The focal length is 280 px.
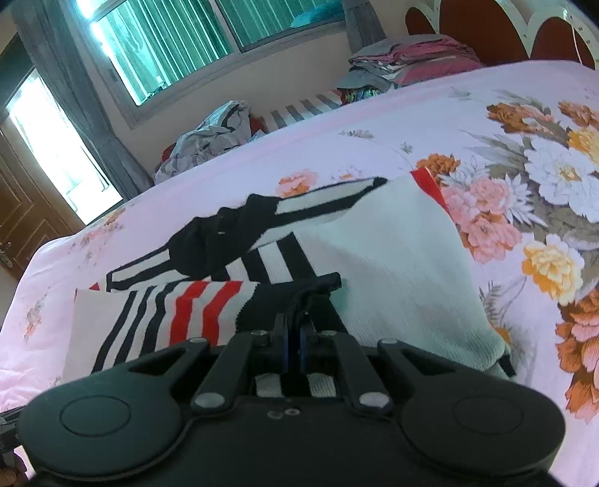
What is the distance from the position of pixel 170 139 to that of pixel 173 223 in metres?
1.577

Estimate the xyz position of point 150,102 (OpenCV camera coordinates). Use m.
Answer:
(-0.963, -1.015, 1.457)

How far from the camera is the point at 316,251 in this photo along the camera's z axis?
236 millimetres

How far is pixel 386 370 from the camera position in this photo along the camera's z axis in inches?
2.99

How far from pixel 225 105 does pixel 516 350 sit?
62.82 inches

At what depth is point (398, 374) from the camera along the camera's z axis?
0.069 meters

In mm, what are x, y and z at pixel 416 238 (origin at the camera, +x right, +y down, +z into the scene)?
(95, -13, 204)

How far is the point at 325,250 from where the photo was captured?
9.15 inches

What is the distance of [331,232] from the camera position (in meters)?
0.244

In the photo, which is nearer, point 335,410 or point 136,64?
point 335,410

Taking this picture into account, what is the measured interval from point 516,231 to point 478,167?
0.331 ft

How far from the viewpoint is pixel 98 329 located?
10.92 inches

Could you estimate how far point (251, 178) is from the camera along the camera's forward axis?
39.3cm

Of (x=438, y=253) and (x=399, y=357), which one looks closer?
(x=399, y=357)

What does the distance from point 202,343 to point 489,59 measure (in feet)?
4.841

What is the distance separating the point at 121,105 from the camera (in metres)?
1.411

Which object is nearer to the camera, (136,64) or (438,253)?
(438,253)

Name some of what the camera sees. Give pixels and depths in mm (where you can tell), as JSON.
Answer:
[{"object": "sweater", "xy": [393, 254], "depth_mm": 204}, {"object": "wooden door", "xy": [22, 217]}]
